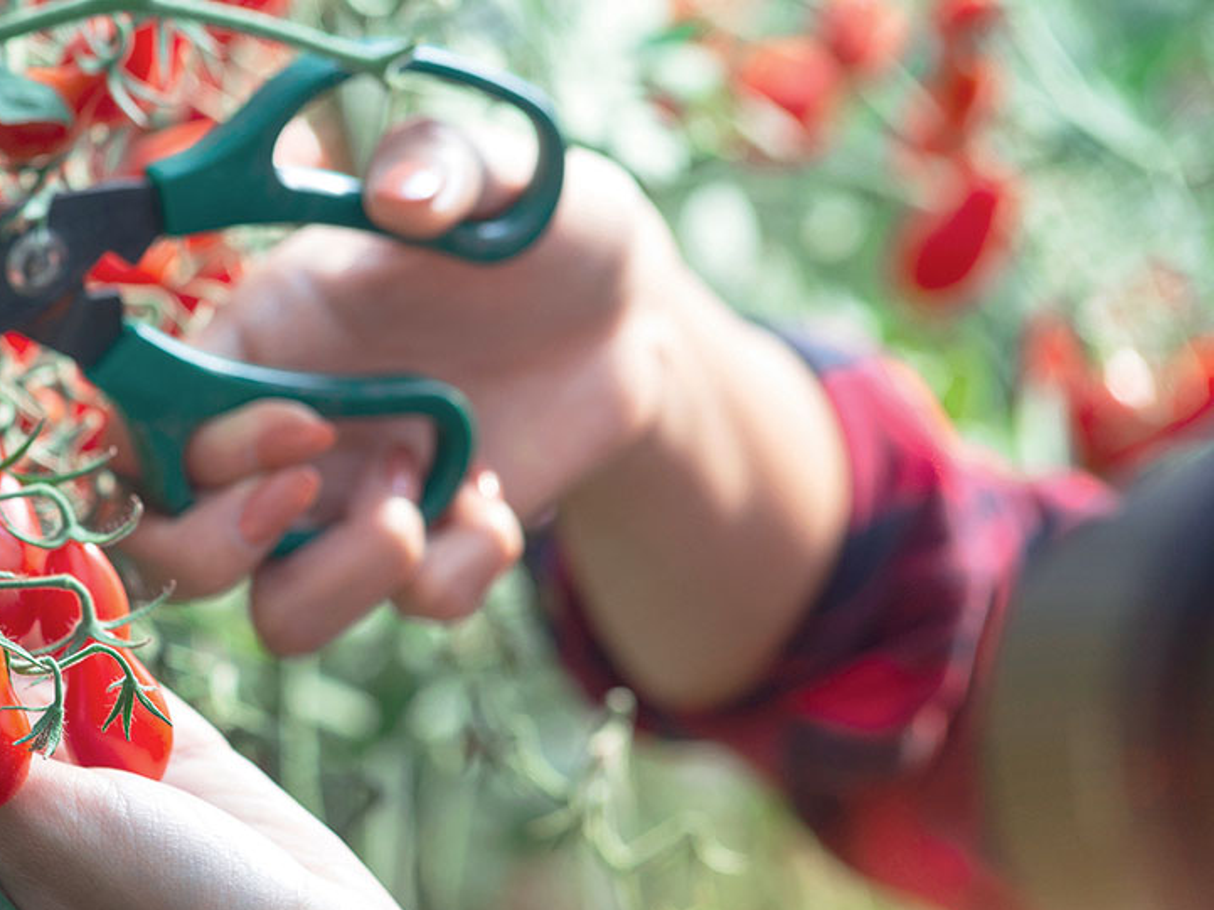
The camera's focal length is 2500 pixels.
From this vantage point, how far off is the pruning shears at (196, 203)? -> Approximately 59.3 cm.
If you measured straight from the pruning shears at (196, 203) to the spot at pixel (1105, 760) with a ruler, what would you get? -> The distance is about 42.2 cm.
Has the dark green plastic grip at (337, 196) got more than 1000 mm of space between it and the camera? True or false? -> False.
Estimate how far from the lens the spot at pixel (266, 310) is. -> That's 69.1 cm.
